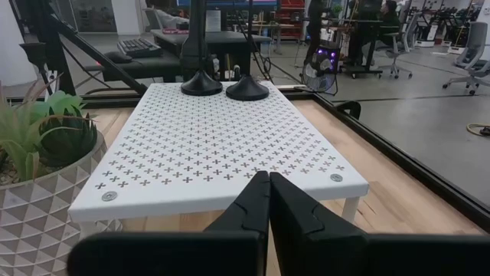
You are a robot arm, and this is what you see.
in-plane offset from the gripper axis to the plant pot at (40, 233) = left 202 mm, down 107 mm
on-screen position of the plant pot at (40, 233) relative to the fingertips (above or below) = below
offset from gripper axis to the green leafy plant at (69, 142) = left 177 mm, down 29 mm
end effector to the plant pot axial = 88 mm
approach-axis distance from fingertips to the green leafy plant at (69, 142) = 121 mm
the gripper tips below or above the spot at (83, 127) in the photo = below
